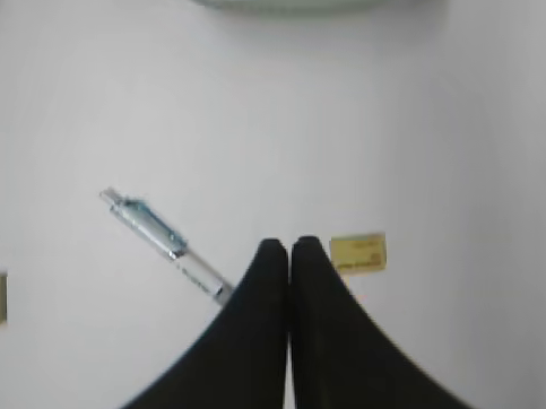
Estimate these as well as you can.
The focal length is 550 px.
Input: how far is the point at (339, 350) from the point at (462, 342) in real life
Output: about 0.309 metres
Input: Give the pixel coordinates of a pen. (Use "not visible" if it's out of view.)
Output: (165, 243)
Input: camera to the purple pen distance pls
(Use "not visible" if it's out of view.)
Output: not visible
